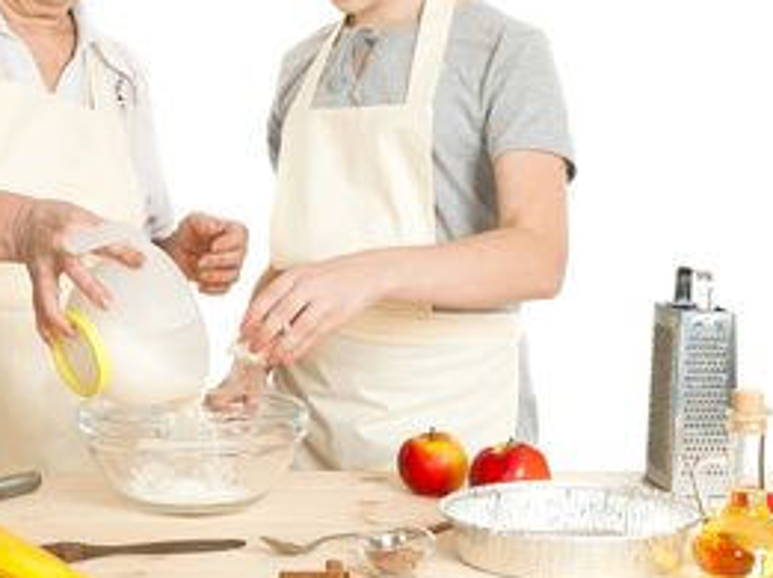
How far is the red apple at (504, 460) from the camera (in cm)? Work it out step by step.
Edge pixels: (468, 473), (550, 466)
Real size ≈ 9.8 cm
Size in pixels = sqrt((550 - 468)^2 + (473 - 466)^2) = 82 px
Focal length ≈ 1880 px
Distance = focal length * real size / size in pixels = 1880 * 9.8 / 82 = 224.7 cm
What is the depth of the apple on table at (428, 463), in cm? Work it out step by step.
Edge pixels: (395, 463), (469, 463)
Real size ≈ 9.0 cm
Size in pixels = 469 - 395 = 74 px
Distance = focal length * real size / size in pixels = 1880 * 9.0 / 74 = 228.6 cm
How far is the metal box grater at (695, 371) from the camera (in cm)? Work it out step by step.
Edge pixels: (703, 270), (691, 501)
Real size ≈ 27.0 cm
Size in pixels = sqrt((703 - 691)^2 + (501 - 270)^2) = 231 px
Distance = focal length * real size / size in pixels = 1880 * 27.0 / 231 = 219.7 cm
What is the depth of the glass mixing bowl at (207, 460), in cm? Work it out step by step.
Edge pixels: (79, 431), (307, 415)
Real size ≈ 26.4 cm
Size in pixels = sqrt((307 - 79)^2 + (431 - 415)^2) = 229 px
Distance = focal length * real size / size in pixels = 1880 * 26.4 / 229 = 216.7 cm
